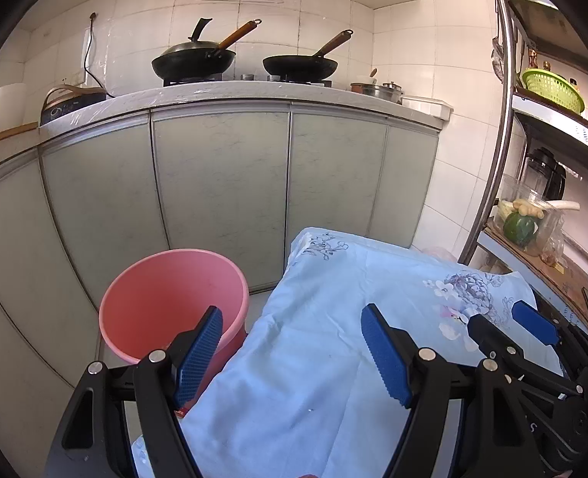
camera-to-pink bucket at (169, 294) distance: 379 millimeters
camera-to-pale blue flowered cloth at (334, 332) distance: 263 millimeters
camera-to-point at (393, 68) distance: 999 millimeters
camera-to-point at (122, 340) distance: 242 millimeters
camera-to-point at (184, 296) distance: 396 millimeters
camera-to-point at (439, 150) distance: 926 millimeters
